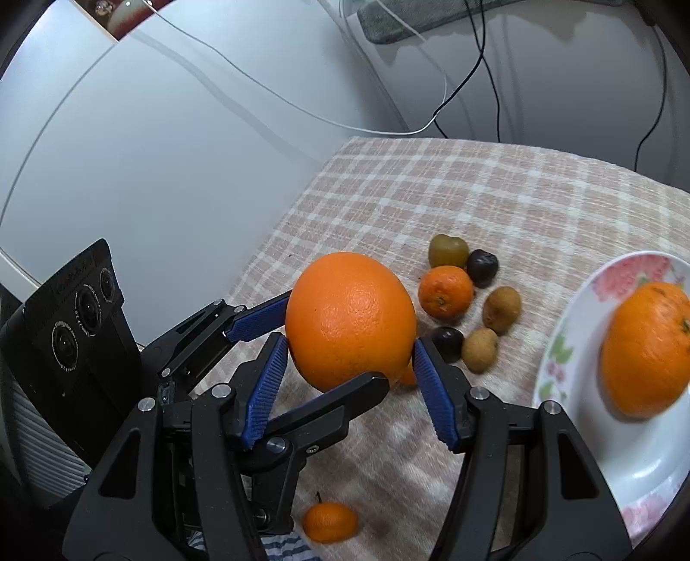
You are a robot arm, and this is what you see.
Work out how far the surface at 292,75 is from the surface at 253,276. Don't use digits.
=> Thirty-one centimetres
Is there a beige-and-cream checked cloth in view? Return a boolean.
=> True
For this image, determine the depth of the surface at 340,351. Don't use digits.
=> Ten centimetres
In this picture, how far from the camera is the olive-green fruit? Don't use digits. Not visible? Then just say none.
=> Eighteen centimetres
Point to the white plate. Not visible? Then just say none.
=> 569,345
